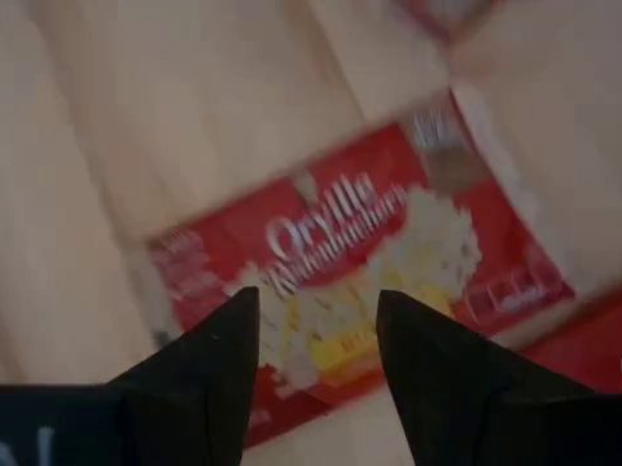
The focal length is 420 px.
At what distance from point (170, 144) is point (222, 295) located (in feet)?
0.277

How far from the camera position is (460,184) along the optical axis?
18.9 cm

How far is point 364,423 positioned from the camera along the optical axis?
0.624ft

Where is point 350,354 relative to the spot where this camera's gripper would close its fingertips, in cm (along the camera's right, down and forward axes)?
(1.3, 3.2, 7.0)

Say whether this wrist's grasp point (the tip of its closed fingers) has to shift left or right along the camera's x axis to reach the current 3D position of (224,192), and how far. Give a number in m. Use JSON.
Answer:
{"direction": "left", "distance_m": 0.047}

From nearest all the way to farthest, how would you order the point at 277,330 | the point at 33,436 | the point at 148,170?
the point at 33,436 → the point at 277,330 → the point at 148,170

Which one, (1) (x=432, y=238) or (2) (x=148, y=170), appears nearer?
(1) (x=432, y=238)

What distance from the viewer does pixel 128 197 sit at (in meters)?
0.209

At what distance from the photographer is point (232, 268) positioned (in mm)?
188

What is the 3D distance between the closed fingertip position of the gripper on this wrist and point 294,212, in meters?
0.086

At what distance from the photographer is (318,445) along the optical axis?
7.47 inches

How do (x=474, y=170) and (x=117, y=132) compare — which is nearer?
(x=474, y=170)

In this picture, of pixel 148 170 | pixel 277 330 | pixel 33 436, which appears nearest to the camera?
pixel 33 436

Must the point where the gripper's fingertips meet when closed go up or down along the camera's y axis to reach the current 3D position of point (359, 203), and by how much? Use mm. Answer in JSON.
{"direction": "up", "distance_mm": 33}

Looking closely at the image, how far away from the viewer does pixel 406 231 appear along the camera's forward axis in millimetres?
185

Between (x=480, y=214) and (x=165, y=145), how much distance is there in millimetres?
155

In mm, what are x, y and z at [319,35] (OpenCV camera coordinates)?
(4, -101, 215)

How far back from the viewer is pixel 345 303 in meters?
0.182

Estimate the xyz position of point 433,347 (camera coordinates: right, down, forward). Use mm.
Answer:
(22, 20, 76)

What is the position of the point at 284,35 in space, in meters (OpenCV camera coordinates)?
(-0.014, -0.102, 0.216)

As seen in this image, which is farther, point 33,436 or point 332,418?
point 332,418

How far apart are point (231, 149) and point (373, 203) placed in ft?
0.253

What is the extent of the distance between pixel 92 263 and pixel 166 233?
1.64 inches

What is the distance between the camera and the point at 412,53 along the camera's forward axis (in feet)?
0.694

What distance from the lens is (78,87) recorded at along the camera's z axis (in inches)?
8.59

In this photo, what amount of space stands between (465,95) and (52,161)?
8.41 inches
